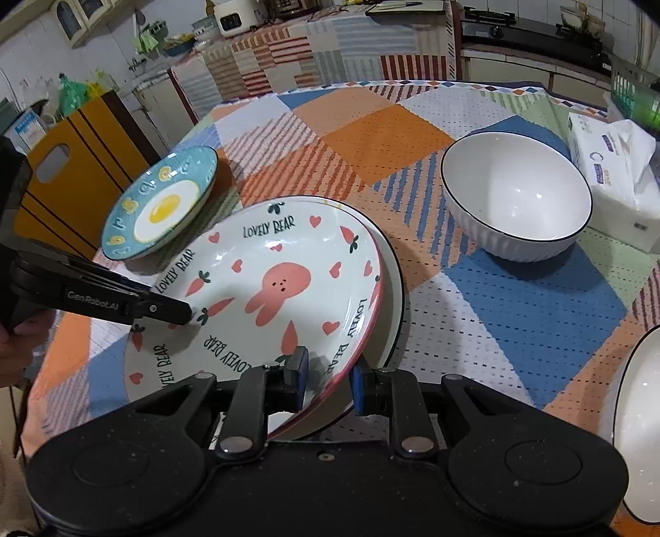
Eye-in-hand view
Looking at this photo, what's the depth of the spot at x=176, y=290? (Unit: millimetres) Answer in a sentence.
Along the camera's viewing axis, the spot at x=176, y=290 is 240 millimetres out.
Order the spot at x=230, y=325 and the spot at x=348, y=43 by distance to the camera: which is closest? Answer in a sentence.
Checking the spot at x=230, y=325 against the spot at x=348, y=43, the one with less depth is the spot at x=230, y=325.
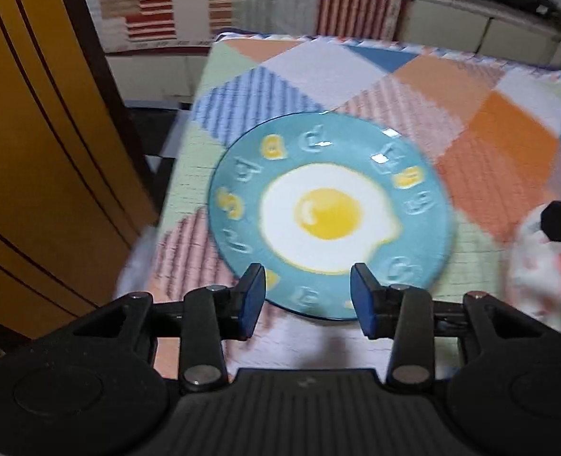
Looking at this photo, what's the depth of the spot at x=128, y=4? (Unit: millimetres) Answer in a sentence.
Along the camera's viewing axis, the spot at x=128, y=4 is 981 millimetres out.
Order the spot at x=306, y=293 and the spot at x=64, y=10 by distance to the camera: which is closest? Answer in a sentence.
Checking the spot at x=306, y=293 against the spot at x=64, y=10, the one with less depth is the spot at x=306, y=293.
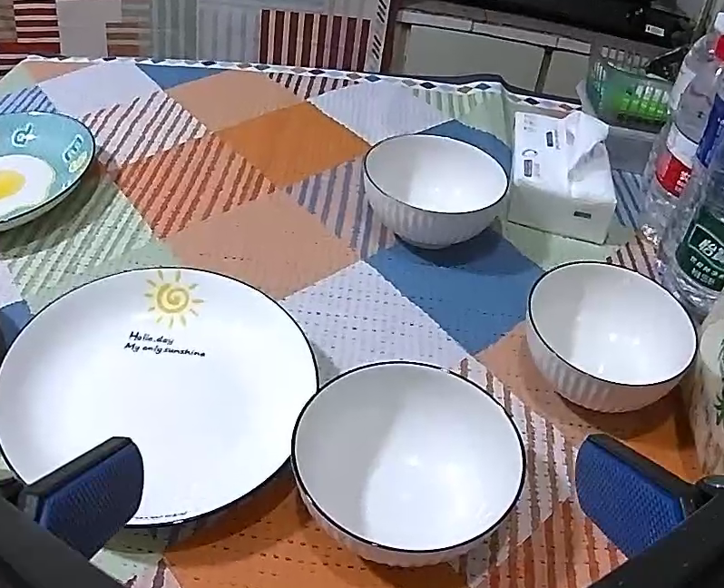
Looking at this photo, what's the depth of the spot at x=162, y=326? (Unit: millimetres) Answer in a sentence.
Along the camera's viewing axis, the spot at x=162, y=326 is 445 millimetres out.
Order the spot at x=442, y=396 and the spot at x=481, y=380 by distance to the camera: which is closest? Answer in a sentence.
Checking the spot at x=442, y=396 against the spot at x=481, y=380, the one with less depth is the spot at x=442, y=396.
